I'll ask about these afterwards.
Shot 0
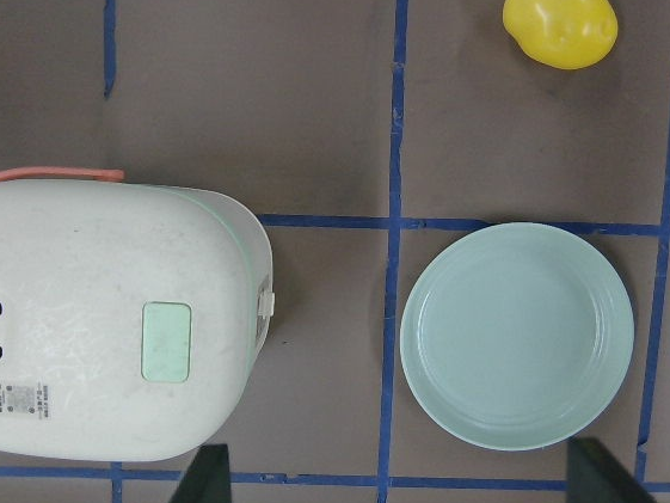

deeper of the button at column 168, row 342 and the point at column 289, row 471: point at column 289, row 471
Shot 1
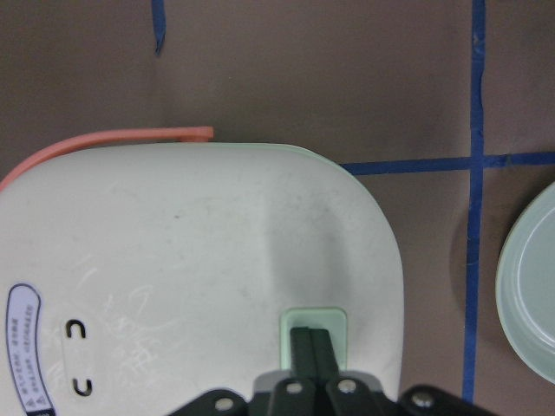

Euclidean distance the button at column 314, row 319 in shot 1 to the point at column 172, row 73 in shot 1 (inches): 9.5
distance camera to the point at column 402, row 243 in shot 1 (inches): 13.0
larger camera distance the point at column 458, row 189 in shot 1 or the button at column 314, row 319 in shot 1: point at column 458, row 189 in shot 1
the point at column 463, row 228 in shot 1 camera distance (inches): 12.8
